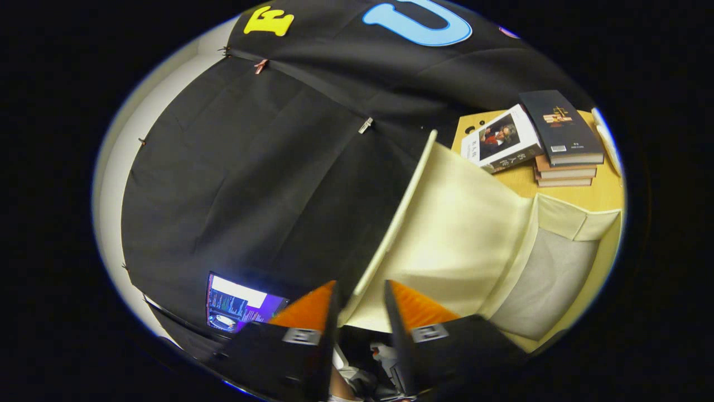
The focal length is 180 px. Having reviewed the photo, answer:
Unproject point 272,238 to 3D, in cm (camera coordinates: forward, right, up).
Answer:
(78.3, -42.3, -16.2)

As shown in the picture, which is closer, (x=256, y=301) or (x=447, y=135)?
(x=256, y=301)

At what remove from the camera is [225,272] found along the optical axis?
681 millimetres

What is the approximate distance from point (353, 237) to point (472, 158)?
2.273 feet

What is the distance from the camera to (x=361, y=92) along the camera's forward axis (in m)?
0.74

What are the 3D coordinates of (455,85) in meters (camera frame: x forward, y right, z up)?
(0.476, 0.359, 0.539)

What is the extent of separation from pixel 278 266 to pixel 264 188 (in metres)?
0.43

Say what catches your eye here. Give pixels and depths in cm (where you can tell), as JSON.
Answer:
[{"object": "storage box", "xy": [463, 234]}, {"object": "lit screen", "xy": [237, 307], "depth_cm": 58.7}]

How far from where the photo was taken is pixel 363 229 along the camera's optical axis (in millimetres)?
940

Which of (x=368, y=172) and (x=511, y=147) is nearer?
(x=511, y=147)

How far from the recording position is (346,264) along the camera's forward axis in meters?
0.92

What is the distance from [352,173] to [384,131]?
323 mm

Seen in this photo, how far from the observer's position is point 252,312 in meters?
0.63

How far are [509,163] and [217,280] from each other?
1.09m

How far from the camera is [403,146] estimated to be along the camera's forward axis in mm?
921

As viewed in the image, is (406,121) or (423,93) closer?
(423,93)

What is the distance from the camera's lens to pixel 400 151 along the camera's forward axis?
3.093 ft

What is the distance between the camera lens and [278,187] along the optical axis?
770mm
